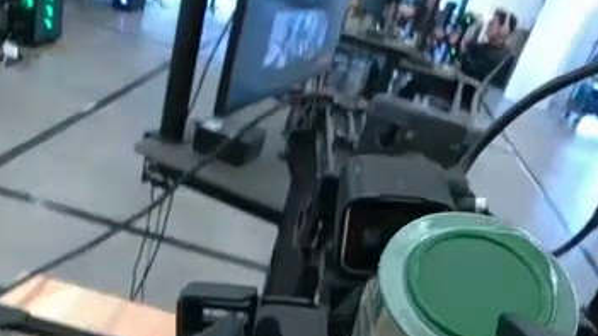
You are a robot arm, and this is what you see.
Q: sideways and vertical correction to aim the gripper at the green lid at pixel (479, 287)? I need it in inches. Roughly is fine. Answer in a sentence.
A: The sideways and vertical offset from the gripper's axis to the green lid at pixel (479, 287) is 1 in right and 0 in up.
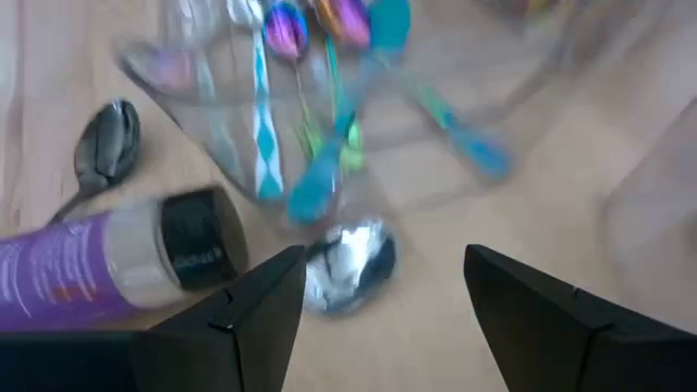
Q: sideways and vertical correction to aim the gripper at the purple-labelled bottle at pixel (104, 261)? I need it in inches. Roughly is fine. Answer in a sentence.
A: The sideways and vertical offset from the gripper's axis to the purple-labelled bottle at pixel (104, 261) is 4 in left and 1 in down.
